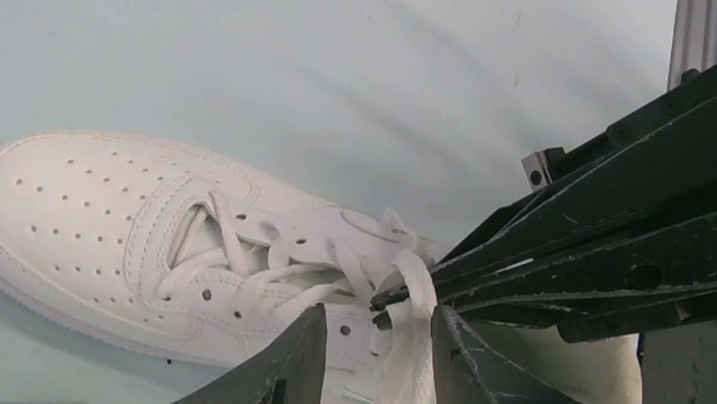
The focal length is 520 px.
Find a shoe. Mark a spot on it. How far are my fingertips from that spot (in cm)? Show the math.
Where the fingertips would meet: pixel (376, 318), depth ≈ 14.9 cm
Shoe: pixel (160, 247), depth ≈ 18.7 cm
Forward = object depth − fingertip depth = 18.7 − 14.9 = 3.8 cm
Right of the fingertips ≈ -7.9 cm
Down from the fingertips ≈ -2.1 cm
Distance = √(forward² + right² + down²) = √(3.8² + (-7.9)² + (-2.1)²) = 9.0 cm
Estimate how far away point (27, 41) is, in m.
0.24
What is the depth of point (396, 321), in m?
0.16
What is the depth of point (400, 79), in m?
0.34
